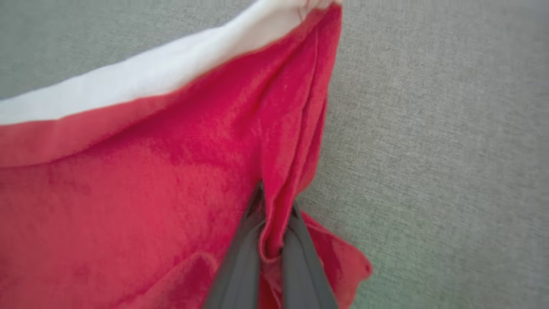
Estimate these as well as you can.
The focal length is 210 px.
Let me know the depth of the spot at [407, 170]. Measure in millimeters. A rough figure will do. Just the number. 102
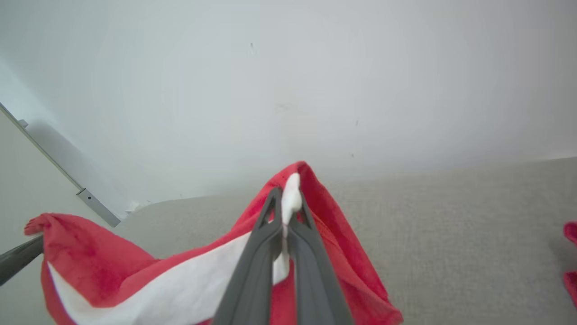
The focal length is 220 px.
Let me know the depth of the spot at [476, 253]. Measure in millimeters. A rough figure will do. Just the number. 200
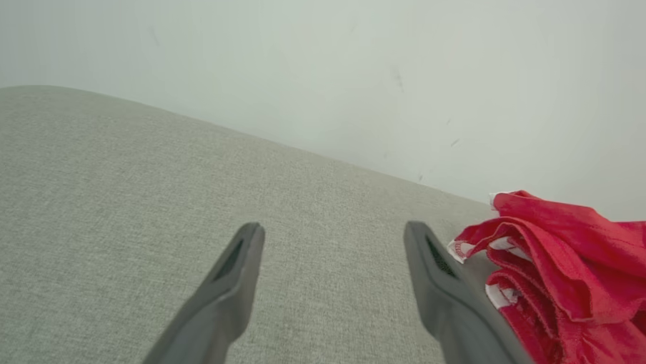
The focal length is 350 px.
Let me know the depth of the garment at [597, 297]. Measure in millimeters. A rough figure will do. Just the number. 199
